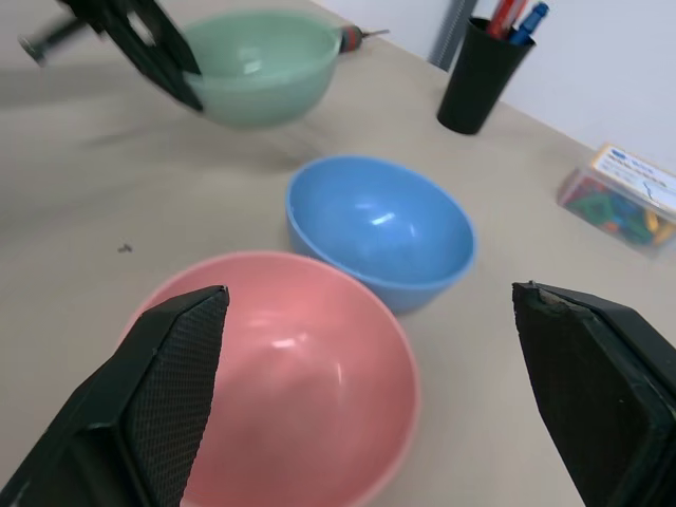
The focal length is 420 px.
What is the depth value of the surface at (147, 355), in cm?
6.6 centimeters
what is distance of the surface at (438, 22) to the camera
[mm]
816 millimeters
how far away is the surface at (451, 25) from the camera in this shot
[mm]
793 millimeters
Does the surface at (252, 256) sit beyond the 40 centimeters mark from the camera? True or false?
False
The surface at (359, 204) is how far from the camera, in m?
0.326 meters
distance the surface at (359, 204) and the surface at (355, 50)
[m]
0.418 meters
